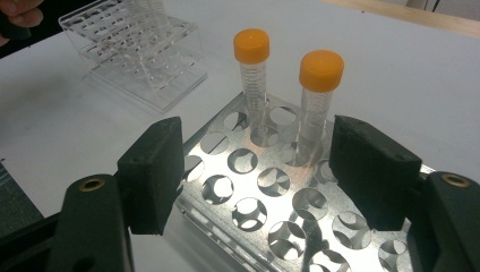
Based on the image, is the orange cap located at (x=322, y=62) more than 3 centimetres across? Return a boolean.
false

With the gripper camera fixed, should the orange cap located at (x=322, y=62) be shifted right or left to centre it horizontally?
left

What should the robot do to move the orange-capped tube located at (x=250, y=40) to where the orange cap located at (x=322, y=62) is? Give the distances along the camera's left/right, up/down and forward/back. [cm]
3 to the right, 2 down, 2 back

